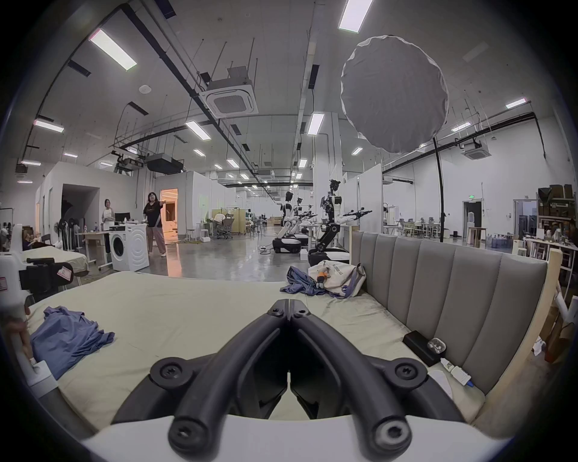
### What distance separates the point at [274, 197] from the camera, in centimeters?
752.5 cm

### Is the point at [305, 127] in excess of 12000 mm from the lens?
No

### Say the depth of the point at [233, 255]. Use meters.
4.151 m

